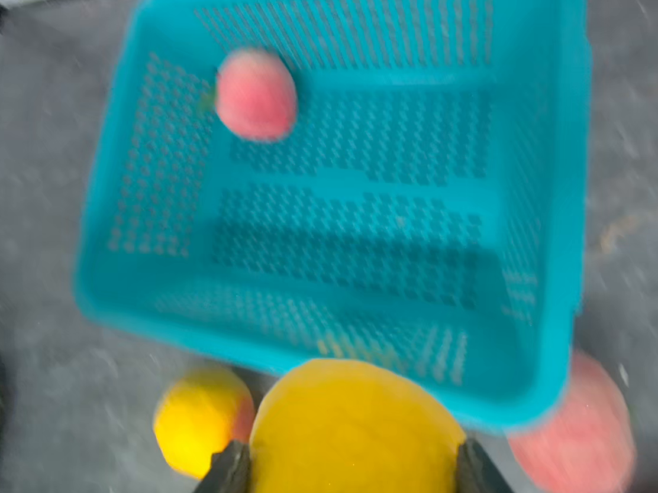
**Question:** Quick one: the pink peach at (x=257, y=94) narrower than 1.6 inches? Yes or no?
**Answer:** No.

**Question:** To drag the pink peach at (x=257, y=94) across to the yellow peach at (x=350, y=453), does it go up or down in the image?
**Answer:** down

**Question:** Looking from the basket at (x=350, y=237) in the image, is the pink peach at (x=257, y=94) up or down?
**Answer:** up

